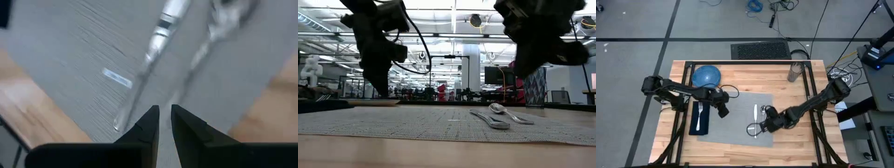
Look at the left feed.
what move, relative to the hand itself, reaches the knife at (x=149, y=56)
Left 0.5 in / up 1.0 in / forward 3.3 in.
